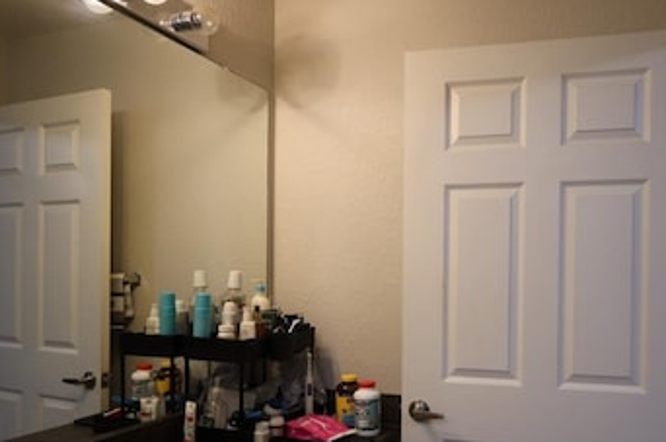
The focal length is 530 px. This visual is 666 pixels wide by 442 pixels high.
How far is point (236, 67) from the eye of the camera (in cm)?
198

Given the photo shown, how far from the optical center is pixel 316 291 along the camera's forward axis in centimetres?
195

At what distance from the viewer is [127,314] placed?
64.3 inches

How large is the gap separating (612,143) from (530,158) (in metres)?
0.24

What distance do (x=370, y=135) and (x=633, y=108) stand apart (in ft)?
2.84

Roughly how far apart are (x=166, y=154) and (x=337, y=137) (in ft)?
1.81

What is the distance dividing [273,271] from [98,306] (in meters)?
0.63

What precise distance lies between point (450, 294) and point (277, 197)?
785 mm

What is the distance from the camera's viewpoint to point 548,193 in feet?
4.84

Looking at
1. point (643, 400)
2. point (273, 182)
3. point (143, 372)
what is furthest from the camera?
point (273, 182)

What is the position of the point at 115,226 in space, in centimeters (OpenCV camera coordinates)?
(-57, 3, 162)

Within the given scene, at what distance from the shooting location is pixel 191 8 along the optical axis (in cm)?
179

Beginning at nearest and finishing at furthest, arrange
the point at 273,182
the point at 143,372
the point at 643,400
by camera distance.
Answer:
the point at 643,400 < the point at 143,372 < the point at 273,182

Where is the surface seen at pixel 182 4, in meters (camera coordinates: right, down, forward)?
(-0.41, -0.61, 1.75)

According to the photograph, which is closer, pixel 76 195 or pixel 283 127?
pixel 76 195

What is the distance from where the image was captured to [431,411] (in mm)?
1571

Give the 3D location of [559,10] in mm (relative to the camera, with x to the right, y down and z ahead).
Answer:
(721, -661, 1633)

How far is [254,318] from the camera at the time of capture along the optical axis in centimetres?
178

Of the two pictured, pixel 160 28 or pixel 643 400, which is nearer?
pixel 643 400

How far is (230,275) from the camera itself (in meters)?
1.85

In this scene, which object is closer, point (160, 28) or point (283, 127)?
point (160, 28)

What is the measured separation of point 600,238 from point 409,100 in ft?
2.41

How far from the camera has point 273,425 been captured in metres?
1.66
